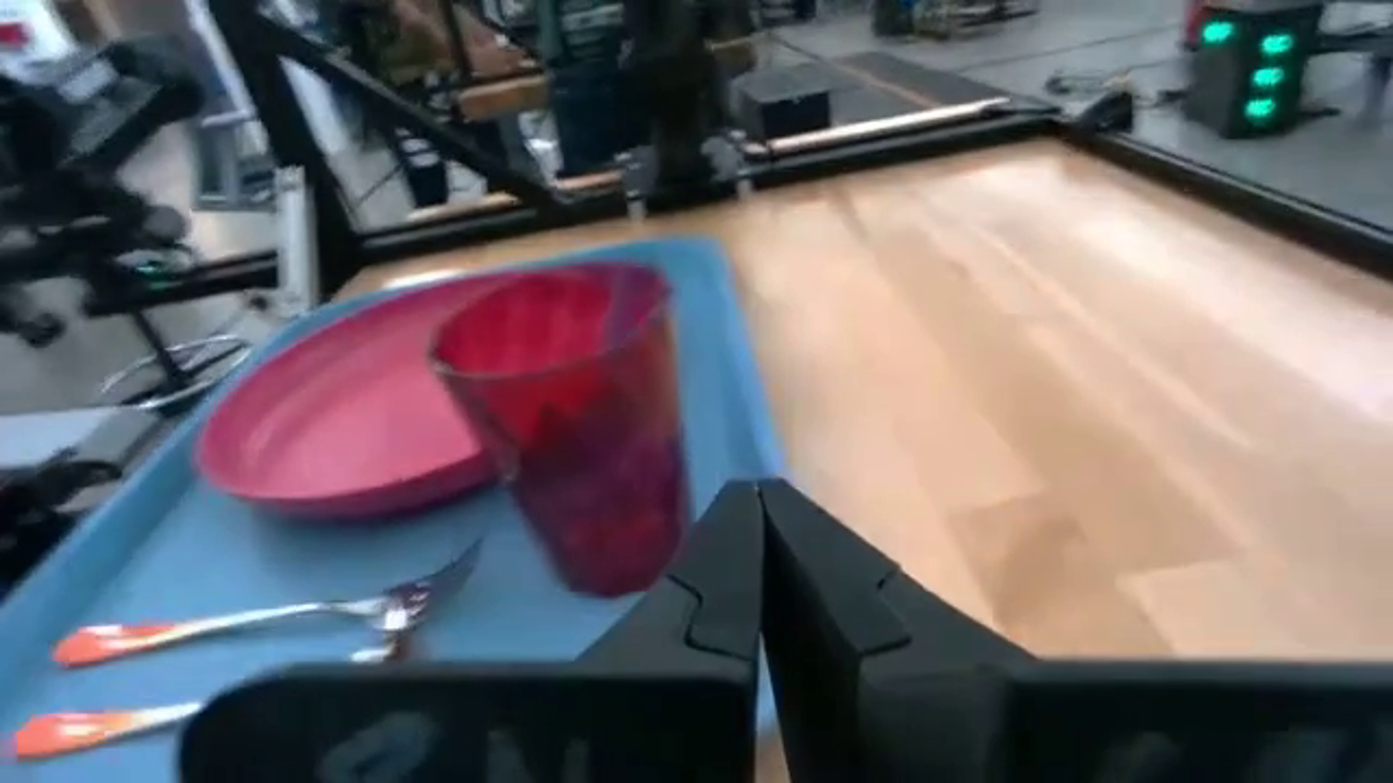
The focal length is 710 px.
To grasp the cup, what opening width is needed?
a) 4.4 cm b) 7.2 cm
b) 7.2 cm
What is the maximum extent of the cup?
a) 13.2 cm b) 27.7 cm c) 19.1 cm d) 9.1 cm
a) 13.2 cm
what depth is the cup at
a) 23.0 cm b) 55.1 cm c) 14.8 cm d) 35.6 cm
a) 23.0 cm
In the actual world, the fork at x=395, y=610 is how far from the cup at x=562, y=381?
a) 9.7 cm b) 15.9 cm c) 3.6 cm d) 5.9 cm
b) 15.9 cm
